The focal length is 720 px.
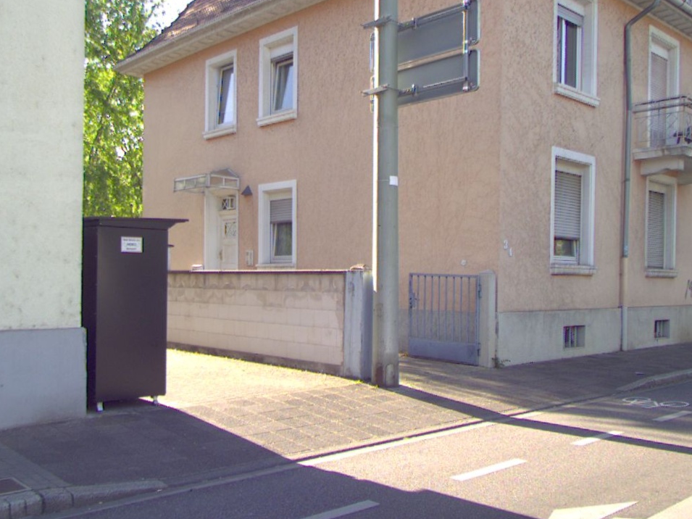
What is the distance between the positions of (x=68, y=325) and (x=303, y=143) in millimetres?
9675

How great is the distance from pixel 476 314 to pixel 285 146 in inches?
239

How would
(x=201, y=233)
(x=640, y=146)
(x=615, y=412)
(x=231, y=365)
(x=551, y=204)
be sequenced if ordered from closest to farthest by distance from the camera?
1. (x=615, y=412)
2. (x=231, y=365)
3. (x=551, y=204)
4. (x=640, y=146)
5. (x=201, y=233)

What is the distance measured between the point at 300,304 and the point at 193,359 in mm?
1973

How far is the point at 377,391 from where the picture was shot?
9.16 metres

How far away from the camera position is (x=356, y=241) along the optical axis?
14766 millimetres

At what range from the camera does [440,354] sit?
12835mm

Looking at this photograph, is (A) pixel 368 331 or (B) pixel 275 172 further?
(B) pixel 275 172

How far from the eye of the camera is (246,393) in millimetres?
8374

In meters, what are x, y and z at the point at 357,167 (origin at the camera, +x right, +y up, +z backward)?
(0.20, 1.78, -14.76)

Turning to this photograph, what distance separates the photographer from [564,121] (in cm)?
1406

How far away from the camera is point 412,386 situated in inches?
382

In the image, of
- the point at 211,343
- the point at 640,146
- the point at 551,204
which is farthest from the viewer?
the point at 640,146

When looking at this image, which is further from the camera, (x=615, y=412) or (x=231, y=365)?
(x=231, y=365)

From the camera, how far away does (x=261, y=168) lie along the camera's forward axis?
55.2 ft

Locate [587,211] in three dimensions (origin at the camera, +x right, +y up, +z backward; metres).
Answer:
(4.74, 0.91, -15.04)

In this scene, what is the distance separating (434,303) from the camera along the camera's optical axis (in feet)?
43.7

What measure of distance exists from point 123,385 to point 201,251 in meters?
11.4

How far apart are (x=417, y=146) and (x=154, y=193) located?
9275mm

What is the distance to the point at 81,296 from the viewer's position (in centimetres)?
695

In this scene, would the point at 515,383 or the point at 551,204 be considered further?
the point at 551,204

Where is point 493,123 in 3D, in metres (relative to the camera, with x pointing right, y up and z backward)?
(2.45, 2.21, -12.68)

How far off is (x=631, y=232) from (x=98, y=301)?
40.1 ft
